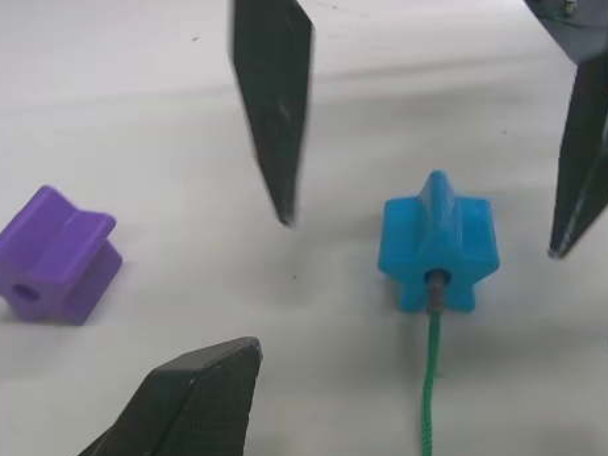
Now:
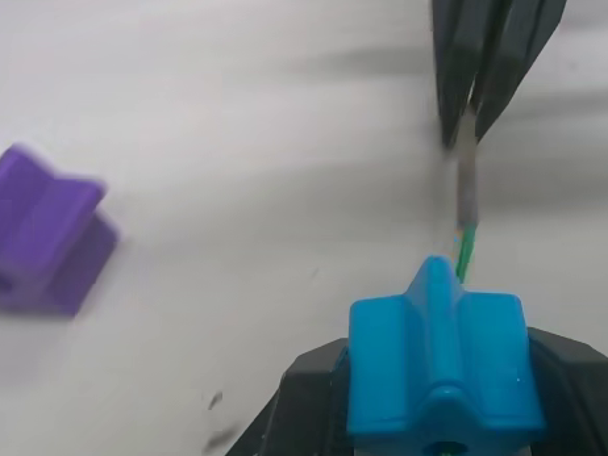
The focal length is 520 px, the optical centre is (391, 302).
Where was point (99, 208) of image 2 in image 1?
[108, 237]
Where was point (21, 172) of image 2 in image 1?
[51, 206]
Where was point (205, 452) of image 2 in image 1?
hidden
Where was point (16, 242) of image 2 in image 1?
[44, 261]
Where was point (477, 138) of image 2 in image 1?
hidden
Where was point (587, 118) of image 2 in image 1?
[512, 175]
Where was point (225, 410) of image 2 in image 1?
hidden
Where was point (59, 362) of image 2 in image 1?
[72, 359]
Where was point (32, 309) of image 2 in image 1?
[49, 317]
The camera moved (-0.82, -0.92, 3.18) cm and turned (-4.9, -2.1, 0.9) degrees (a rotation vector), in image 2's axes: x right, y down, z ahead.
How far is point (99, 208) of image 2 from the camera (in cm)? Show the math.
Same point in image 1: (108, 237)
Lens distortion: small
Corrected for the turn = (108, 237) rotated by (4.9, 2.1, -0.9) degrees = (127, 197)
Disparity in x = 127 - 99 = 28 px
Pixels from centre = 127 - 391 = -264 px
Depth = (focal length * move right - pixels from centre * move ahead) / disparity = (520 * (-0.82) - (-264) * 3.18) / 28 = (-426.4 - (-839.52)) / 28 = 413.12 / 28 = 14.8 cm
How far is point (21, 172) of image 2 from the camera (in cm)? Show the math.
Same point in image 1: (51, 206)
Lens distortion: too large to triangulate
Depth by eye ≈ 12.3 cm
